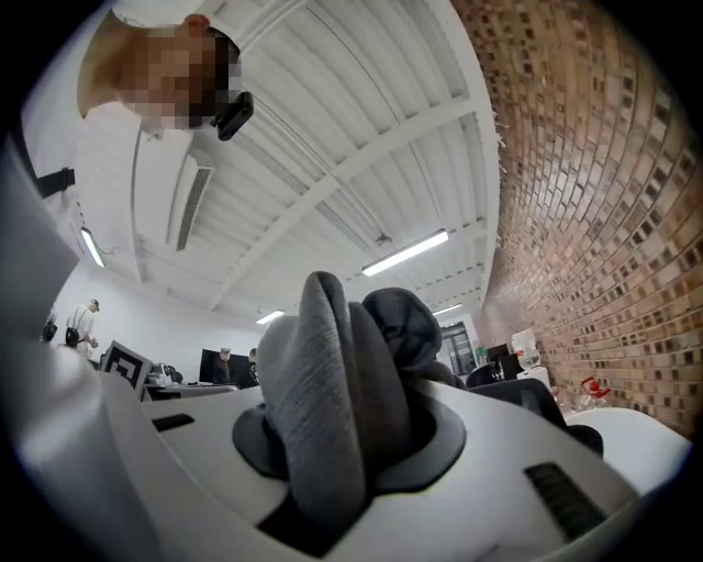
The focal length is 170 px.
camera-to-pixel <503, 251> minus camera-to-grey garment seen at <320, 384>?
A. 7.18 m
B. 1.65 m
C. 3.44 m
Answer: B
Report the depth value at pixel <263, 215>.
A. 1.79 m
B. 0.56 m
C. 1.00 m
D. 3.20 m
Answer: A
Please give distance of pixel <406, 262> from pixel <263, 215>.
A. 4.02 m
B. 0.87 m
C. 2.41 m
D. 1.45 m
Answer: C
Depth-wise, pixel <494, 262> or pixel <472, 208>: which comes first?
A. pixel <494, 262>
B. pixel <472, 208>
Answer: B
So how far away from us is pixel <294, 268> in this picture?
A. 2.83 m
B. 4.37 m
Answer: A
